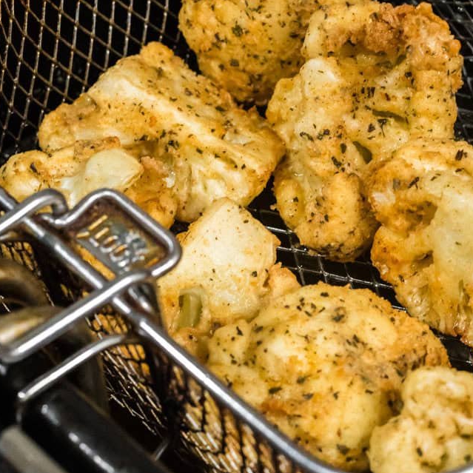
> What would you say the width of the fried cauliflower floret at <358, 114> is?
3.8 centimetres
